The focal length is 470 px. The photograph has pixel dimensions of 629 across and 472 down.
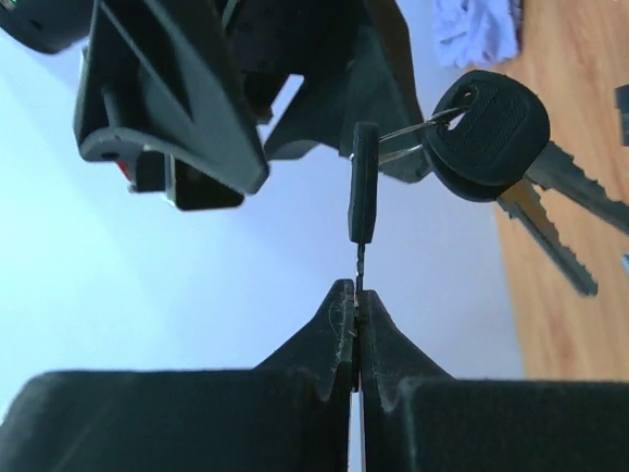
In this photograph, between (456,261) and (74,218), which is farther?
(74,218)

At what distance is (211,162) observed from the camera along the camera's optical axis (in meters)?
0.14

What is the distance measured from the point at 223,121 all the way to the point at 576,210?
1.535 ft

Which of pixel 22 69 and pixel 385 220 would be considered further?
pixel 22 69

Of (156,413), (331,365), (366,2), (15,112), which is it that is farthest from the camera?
(15,112)

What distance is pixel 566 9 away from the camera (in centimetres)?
45.5

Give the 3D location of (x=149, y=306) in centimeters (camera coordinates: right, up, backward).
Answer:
(-25.3, -10.8, -75.3)

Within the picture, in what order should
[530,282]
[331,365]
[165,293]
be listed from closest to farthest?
1. [331,365]
2. [530,282]
3. [165,293]

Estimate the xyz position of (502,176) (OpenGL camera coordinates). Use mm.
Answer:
(55, 17, -133)

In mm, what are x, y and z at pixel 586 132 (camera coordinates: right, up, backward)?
(273, 104, -445)

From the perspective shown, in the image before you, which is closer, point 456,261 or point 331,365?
point 331,365

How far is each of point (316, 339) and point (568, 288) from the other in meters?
0.51

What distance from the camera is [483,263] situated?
727 mm

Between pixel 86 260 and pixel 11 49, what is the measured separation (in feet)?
1.38

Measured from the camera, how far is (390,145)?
156 millimetres

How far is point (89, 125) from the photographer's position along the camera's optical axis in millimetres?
188

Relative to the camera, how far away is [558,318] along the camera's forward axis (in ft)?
1.79

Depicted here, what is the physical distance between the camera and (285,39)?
7.37 inches

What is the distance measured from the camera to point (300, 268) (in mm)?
746

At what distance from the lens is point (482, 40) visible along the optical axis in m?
0.59

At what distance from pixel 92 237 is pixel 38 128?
221 millimetres

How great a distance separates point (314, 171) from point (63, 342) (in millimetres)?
468

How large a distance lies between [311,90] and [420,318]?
1.885 ft
